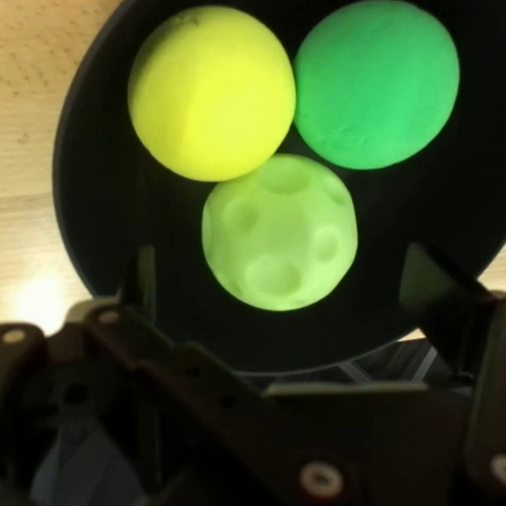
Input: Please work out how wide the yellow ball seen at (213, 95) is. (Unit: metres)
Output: 0.058
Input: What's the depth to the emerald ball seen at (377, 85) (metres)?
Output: 0.172
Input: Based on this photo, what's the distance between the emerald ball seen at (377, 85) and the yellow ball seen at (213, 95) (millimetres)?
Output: 55
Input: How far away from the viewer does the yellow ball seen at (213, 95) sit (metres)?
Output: 0.167
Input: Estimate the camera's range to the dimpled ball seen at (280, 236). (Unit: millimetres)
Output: 190
